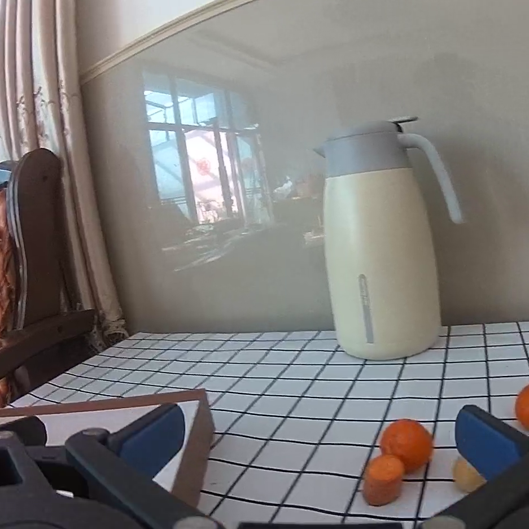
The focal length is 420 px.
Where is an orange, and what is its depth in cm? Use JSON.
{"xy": [405, 438], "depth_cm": 27.4}
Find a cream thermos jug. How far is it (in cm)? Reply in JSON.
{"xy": [380, 254], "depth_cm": 44.8}
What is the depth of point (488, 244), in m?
0.533
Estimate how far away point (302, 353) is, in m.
0.543
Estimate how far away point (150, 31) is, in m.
0.605
